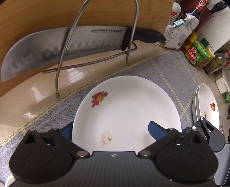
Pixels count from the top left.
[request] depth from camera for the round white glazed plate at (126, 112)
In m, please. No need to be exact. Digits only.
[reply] 0.17
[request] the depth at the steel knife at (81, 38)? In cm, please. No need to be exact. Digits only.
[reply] 10
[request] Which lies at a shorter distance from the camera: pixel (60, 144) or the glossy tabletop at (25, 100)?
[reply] pixel (60, 144)
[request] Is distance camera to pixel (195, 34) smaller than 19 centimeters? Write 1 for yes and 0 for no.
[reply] 0
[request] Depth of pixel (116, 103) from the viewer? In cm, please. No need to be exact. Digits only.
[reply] 17
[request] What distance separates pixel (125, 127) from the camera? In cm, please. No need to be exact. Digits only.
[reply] 16
